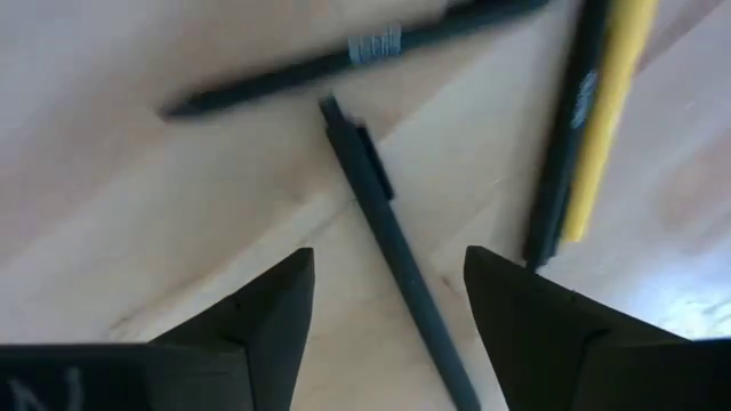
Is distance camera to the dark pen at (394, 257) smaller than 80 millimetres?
No

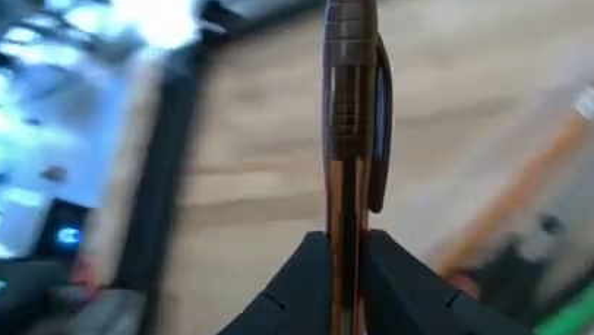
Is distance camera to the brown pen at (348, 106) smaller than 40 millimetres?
No

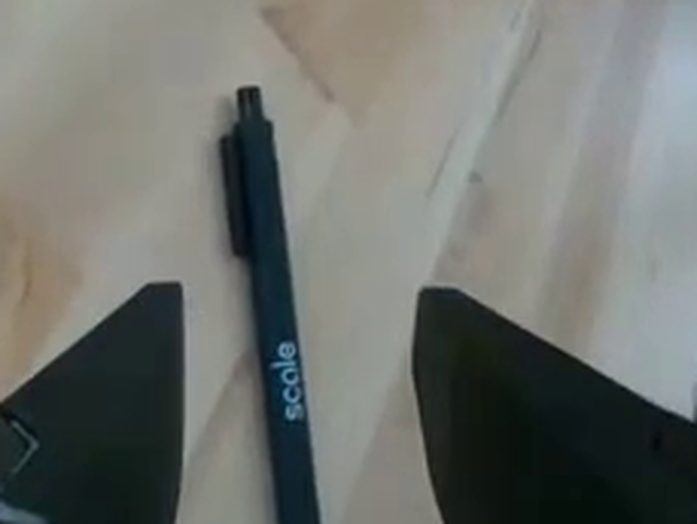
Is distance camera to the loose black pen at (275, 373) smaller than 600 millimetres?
Yes

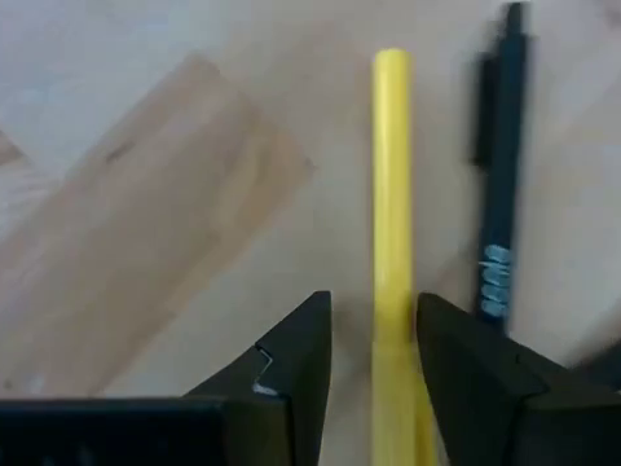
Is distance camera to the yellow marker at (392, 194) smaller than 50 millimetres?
No

